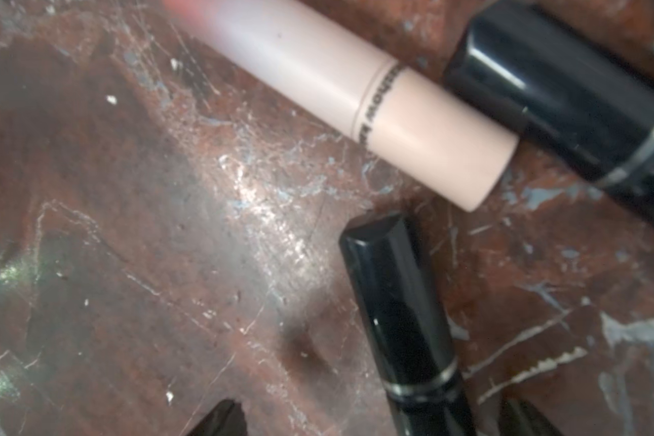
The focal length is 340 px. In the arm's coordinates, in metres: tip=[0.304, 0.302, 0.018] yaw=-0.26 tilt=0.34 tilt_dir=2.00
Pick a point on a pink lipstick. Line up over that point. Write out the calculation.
Pink lipstick: at (333, 76)
Where the gripper would land: (379, 389)
Gap right in the picture ≈ -0.007 m
Gap up in the picture ≈ 0.082 m
Picture right, in the arm's axes = (cos(yaw), sin(yaw)) = (cos(-0.26), sin(-0.26)) = (0.966, -0.257)
Picture up, in the arm's axes = (-sin(yaw), cos(yaw)) = (0.257, 0.966)
Move = gap right * picture right + gap up * picture up = -0.007 * (0.966, -0.257) + 0.082 * (0.257, 0.966) = (0.014, 0.081) m
Target = tip + move = (0.304, 0.302) + (0.014, 0.081) = (0.318, 0.383) m
Length of the move = sqrt(0.014^2 + 0.081^2) = 0.082 m
Lined up before moving (within 0.02 m)? 0.082 >= 0.02, so no
